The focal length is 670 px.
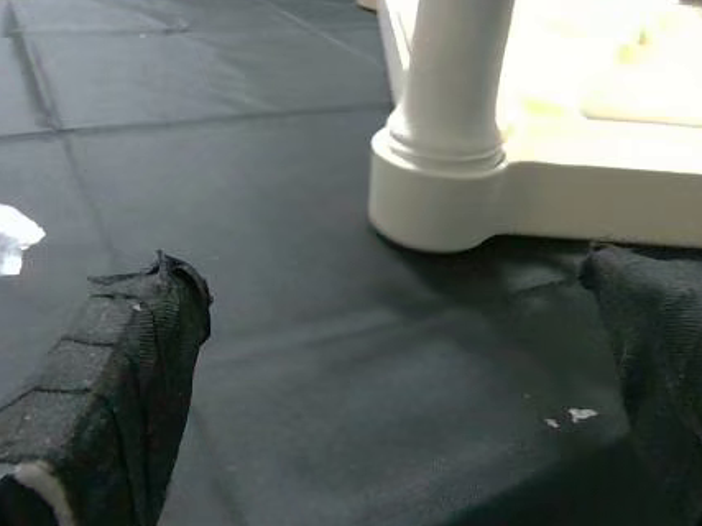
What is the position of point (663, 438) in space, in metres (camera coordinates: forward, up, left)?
(0.081, -0.021, -0.037)

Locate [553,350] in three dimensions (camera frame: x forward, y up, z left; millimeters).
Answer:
(229, -30, -69)

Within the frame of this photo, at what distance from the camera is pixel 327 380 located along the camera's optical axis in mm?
206

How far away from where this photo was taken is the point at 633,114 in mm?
401

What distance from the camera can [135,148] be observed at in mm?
333

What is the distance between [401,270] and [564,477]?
10.2cm

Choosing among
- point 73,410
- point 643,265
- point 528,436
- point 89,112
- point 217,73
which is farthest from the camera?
point 217,73

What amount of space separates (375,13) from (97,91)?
33.4 centimetres

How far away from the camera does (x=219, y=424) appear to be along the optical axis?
0.612ft

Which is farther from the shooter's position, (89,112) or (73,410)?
(89,112)

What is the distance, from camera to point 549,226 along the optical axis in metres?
0.274

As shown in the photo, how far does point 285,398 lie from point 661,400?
5.16 inches

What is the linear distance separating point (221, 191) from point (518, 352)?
0.152 meters

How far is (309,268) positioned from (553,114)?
0.719 ft

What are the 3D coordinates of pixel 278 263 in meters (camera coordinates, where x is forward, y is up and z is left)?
(0.258, 0.000, 0.027)

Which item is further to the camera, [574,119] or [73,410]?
[574,119]

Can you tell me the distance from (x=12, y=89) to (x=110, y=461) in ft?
1.249

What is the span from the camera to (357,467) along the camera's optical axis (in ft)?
0.589

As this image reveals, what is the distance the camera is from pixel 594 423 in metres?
0.202

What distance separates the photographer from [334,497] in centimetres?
17.1

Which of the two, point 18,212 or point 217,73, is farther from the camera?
point 217,73

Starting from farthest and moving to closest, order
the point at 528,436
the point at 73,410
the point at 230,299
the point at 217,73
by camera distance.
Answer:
the point at 217,73
the point at 230,299
the point at 528,436
the point at 73,410

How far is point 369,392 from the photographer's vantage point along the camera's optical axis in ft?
0.669
